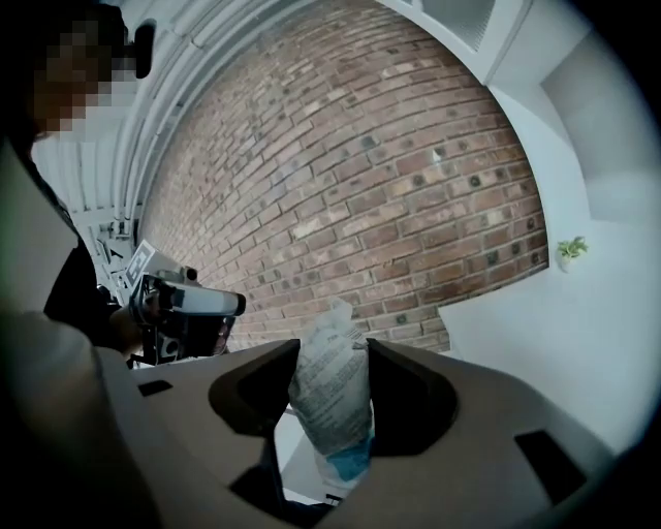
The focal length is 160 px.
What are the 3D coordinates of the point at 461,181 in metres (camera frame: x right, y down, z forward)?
(0.384, -0.245, 0.351)

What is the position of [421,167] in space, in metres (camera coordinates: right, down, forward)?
(0.269, -0.286, 0.383)

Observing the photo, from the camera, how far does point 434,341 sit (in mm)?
480

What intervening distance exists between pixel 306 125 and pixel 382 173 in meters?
0.339

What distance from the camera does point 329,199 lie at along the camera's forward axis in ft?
1.640

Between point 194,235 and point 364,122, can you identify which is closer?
point 364,122

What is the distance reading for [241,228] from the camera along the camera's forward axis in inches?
26.26

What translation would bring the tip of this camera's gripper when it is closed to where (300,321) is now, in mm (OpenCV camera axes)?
(-131, 203, 559)

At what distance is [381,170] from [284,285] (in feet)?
1.843

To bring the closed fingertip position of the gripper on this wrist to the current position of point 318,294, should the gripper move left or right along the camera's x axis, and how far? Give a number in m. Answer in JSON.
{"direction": "left", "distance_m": 0.041}

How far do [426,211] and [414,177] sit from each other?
0.107 m

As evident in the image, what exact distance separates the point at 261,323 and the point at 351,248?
0.626 meters

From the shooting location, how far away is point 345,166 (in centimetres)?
45.7

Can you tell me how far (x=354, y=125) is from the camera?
41.0 cm

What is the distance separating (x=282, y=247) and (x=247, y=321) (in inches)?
20.94

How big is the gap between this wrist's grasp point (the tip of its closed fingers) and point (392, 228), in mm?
433

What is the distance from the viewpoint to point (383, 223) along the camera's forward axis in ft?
1.521

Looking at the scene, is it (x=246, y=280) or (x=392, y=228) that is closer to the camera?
(x=392, y=228)

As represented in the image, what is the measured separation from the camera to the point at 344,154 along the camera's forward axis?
44.7 cm

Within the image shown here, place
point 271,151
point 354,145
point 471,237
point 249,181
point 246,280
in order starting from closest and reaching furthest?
point 471,237
point 354,145
point 271,151
point 249,181
point 246,280

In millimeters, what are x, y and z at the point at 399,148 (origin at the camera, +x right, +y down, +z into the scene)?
(206, -352, 389)

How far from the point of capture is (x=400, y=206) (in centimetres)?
43.3

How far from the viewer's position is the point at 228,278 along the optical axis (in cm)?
78.3

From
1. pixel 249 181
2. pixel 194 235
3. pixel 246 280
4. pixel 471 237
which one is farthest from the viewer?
pixel 194 235

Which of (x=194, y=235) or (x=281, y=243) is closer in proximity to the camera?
(x=281, y=243)

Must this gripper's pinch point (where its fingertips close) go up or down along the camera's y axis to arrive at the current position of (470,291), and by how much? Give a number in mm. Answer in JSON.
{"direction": "down", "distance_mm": 37}

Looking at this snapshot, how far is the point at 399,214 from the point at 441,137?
28.3cm
